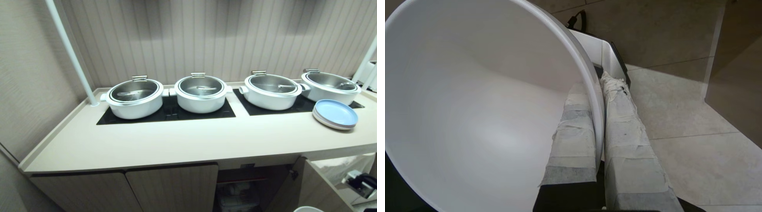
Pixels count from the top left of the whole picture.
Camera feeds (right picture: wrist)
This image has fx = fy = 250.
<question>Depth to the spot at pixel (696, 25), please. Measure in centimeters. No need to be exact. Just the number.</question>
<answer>104</answer>
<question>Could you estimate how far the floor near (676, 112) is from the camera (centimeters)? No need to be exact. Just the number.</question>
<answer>114</answer>
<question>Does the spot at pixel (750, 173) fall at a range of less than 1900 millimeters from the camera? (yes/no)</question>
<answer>Yes.</answer>
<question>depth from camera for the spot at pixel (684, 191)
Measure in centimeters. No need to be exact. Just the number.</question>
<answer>119</answer>
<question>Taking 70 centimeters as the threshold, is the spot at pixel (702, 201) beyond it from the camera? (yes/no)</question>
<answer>Yes.</answer>
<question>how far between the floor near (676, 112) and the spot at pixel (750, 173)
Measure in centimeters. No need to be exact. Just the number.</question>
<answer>41</answer>
